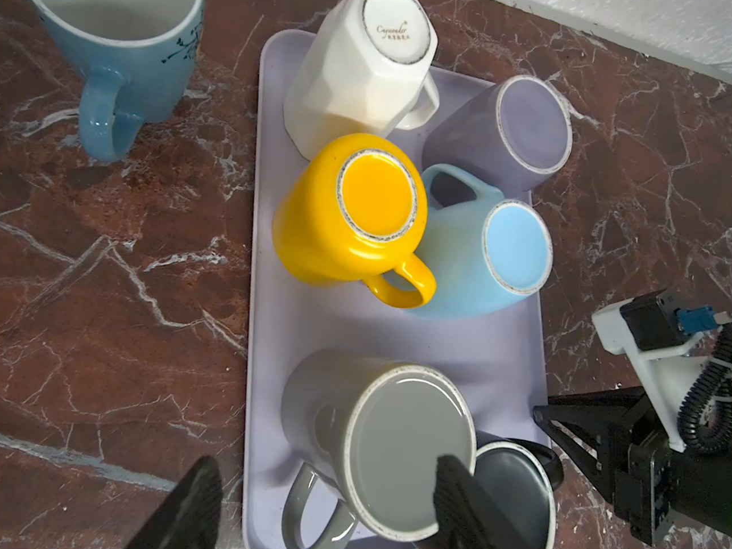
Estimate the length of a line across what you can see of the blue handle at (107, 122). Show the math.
True size ≈ 4.2 cm
Opposite edges: (94, 158), (124, 78)
Size in the image = sqrt((124 - 94)^2 + (158 - 78)^2) = 85 px
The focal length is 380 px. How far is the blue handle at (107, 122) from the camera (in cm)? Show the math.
Distance = focal length * true size / size in the image = 380 * 4.2 / 85 = 18.8 cm
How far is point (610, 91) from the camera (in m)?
0.47
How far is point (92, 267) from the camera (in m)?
0.25
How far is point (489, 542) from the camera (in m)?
0.07
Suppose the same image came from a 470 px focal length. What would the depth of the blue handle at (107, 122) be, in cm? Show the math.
Distance = focal length * true size / size in the image = 470 * 4.2 / 85 = 23.2 cm
